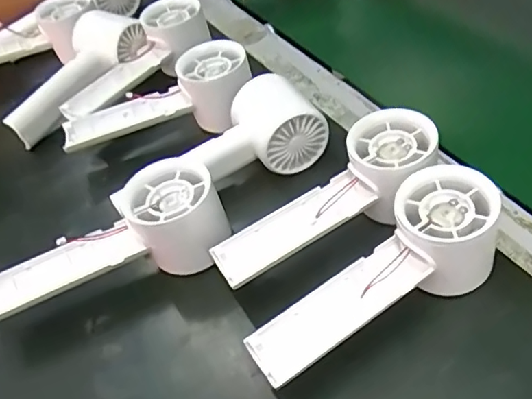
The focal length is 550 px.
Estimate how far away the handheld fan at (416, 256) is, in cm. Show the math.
Edge pixels: (273, 388), (486, 176)
Real size ≈ 17.1 cm
Apparent size = √((486 − 273)² + (388 − 176)²) = 301 px
Distance from the camera = focal length × real size / apparent size = 550 × 17.1 / 301 = 31.2 cm
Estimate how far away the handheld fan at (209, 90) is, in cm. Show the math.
Edge pixels: (64, 123), (232, 101)
Real size ≈ 13.9 cm
Apparent size = √((232 − 64)² + (123 − 101)²) = 169 px
Distance from the camera = focal length × real size / apparent size = 550 × 13.9 / 169 = 45.2 cm
